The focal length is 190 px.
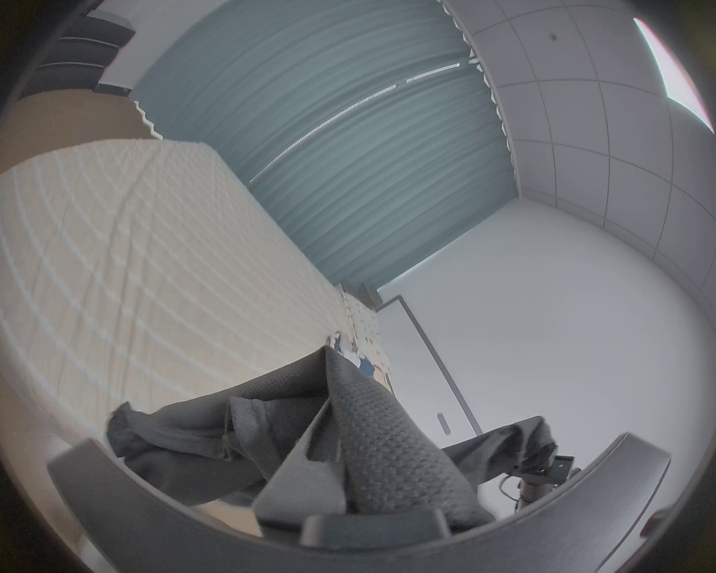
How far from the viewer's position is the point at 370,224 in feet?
6.01

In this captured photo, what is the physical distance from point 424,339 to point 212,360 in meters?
1.46

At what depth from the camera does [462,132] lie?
4.731ft

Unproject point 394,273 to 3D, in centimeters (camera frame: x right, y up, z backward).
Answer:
(43.6, 15.5, -222.5)

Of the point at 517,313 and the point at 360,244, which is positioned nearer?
the point at 517,313

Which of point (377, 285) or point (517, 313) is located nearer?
point (517, 313)

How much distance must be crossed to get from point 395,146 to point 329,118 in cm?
61.1

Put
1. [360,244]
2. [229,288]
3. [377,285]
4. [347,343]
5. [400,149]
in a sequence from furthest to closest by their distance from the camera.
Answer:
[377,285], [360,244], [400,149], [347,343], [229,288]

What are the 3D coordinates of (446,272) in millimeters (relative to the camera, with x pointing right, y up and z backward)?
(913, 148, -1879)

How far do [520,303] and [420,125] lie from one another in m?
1.73

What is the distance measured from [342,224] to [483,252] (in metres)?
1.46

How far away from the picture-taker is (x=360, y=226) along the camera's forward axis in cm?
183.2

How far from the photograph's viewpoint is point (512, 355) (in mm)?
1035

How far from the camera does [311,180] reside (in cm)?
150.6

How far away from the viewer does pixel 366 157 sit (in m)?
1.48

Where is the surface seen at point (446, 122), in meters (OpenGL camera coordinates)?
(0.836, 1.541, -1.375)

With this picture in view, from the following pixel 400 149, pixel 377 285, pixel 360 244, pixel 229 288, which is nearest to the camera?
pixel 229 288

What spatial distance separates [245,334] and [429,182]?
1.96 m

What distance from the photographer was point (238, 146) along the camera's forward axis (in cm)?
119.5

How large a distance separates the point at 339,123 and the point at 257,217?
3.372 ft

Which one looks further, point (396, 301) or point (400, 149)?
point (396, 301)

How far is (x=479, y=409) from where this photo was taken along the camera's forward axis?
94.8 cm

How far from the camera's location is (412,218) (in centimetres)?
188.7
